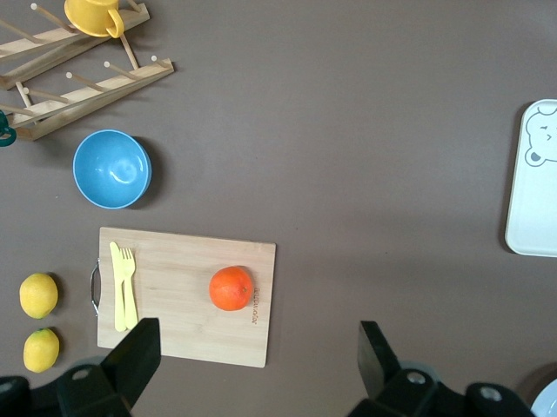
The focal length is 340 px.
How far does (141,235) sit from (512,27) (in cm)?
73.7

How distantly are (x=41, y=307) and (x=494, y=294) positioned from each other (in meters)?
0.83

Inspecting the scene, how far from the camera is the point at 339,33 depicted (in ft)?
1.89

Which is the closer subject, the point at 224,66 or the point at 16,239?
the point at 224,66

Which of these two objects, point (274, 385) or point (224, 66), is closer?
point (224, 66)

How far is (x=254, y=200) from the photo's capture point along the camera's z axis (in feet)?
2.02

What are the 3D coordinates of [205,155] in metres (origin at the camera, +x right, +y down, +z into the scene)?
(-0.137, -0.104, 0.613)

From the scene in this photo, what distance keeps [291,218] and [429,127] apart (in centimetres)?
29.0

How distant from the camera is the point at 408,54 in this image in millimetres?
574

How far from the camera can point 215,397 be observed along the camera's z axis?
2.162 ft

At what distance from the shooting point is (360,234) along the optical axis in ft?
2.00

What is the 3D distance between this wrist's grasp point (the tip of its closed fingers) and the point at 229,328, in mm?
500

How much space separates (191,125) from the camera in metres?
0.61

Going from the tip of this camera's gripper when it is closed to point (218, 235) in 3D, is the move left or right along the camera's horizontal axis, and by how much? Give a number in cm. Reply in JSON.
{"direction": "left", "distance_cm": 10.5}

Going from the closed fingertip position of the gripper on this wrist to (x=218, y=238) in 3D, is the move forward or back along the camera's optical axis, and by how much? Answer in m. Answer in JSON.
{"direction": "forward", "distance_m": 0.460}

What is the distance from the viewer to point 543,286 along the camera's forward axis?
0.60 metres

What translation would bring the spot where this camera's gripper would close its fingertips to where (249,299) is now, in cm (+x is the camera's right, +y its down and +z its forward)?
(-4.5, 8.8, 41.7)

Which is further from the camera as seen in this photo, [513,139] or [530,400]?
[530,400]

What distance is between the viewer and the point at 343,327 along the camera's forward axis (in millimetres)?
629

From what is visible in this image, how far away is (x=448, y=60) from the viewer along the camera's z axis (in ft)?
1.87

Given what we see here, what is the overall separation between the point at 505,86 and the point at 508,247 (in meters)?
0.28

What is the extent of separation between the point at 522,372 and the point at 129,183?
0.80m

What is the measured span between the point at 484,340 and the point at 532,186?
0.950 feet

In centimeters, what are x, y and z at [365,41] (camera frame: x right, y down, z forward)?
(14.6, -29.4, 57.6)

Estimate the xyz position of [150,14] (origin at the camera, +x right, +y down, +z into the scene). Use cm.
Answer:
(-23.1, -35.2, 59.4)
